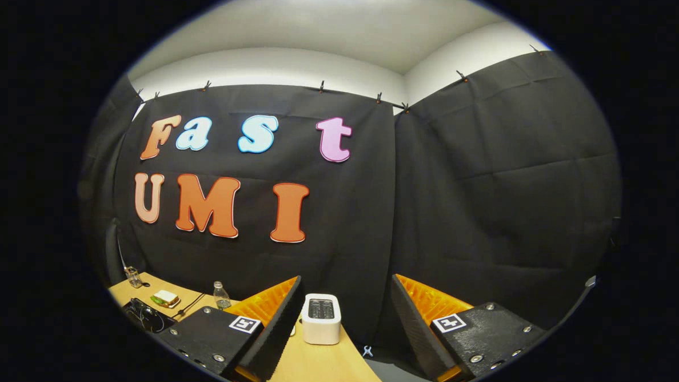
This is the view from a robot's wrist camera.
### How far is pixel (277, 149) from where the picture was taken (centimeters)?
Close to 90.6 centimeters.

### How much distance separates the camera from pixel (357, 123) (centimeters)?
107.8 centimeters or so.

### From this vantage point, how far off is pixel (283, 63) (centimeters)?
It's 158.5 centimeters away.

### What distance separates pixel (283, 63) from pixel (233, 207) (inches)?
77.5 inches

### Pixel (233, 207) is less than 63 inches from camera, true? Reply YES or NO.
YES

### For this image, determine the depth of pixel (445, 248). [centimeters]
The camera is 69.2 centimeters from pixel (445, 248).

